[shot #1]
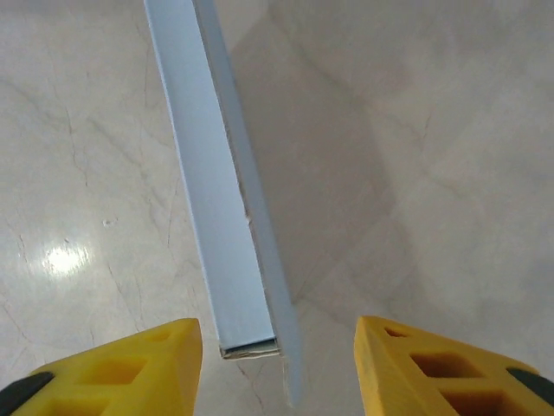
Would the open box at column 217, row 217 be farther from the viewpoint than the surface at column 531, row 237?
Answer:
no
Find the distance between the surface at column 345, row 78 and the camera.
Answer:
Somewhere near 0.302 metres.
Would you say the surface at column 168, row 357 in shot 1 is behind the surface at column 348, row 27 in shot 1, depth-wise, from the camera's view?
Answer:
no
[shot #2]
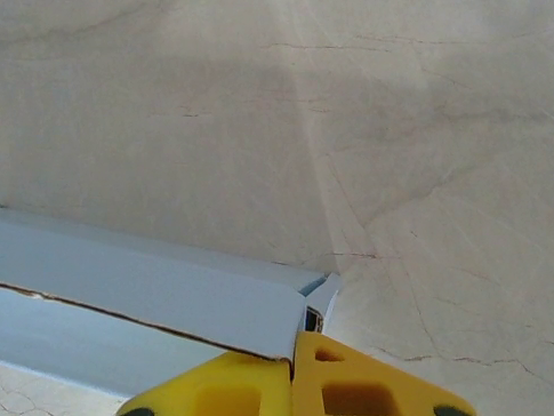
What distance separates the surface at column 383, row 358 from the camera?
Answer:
Around 0.224 metres.
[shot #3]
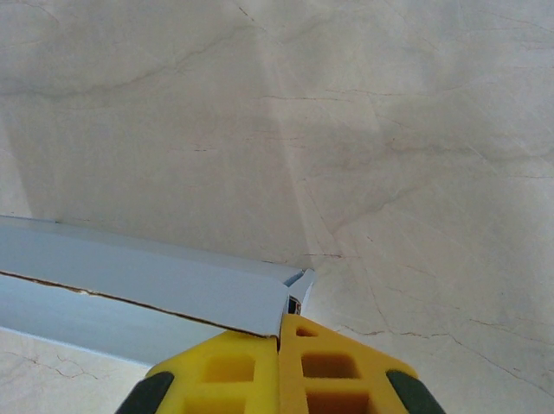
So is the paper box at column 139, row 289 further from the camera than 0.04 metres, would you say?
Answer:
yes
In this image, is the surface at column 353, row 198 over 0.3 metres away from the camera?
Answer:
no
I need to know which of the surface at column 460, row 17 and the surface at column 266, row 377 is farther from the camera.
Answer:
The surface at column 460, row 17 sits farther back.
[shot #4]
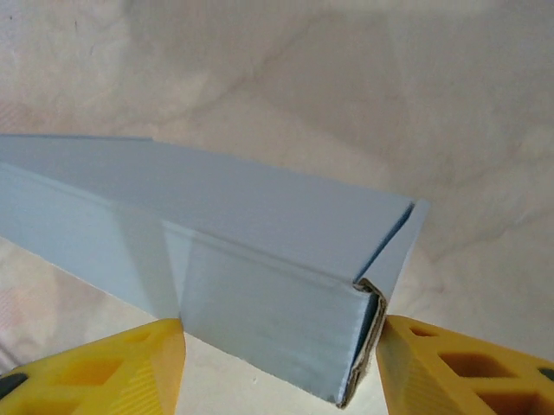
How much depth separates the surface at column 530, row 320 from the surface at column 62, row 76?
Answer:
Roughly 0.217 metres farther from the camera.
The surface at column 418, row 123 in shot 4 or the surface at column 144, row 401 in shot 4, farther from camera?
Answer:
The farther one is the surface at column 418, row 123 in shot 4.
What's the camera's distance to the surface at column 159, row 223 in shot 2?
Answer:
Roughly 0.249 metres from the viewpoint.
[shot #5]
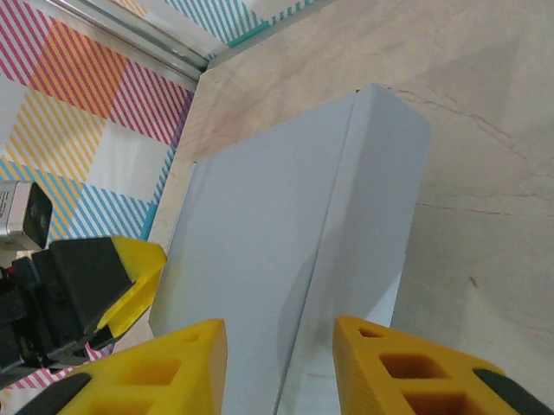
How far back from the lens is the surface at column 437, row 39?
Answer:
Depth: 0.167 metres.
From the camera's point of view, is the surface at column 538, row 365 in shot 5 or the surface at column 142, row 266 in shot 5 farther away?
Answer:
The surface at column 142, row 266 in shot 5 is further away.
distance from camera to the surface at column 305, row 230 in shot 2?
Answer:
Close to 0.235 metres.
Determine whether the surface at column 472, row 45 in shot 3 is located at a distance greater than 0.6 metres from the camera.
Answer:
no
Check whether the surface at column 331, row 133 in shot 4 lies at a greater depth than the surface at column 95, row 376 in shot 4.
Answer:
yes
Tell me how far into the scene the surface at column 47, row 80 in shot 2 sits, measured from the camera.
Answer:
That's 0.269 metres.
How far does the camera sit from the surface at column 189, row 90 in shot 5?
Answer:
0.499 metres, roughly.
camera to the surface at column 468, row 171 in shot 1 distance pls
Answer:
0.287 metres or so.
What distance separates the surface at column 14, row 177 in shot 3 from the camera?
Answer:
Depth: 0.272 metres.
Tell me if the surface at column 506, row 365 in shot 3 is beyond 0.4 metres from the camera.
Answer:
no
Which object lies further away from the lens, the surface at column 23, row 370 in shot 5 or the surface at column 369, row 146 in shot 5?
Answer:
The surface at column 23, row 370 in shot 5, by depth.
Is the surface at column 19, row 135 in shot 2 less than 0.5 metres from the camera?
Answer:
yes
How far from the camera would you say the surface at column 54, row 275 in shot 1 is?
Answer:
Around 0.268 metres.
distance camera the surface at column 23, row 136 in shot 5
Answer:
0.393 metres, roughly.
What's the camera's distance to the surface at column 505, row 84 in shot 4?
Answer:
It's about 0.172 metres away.
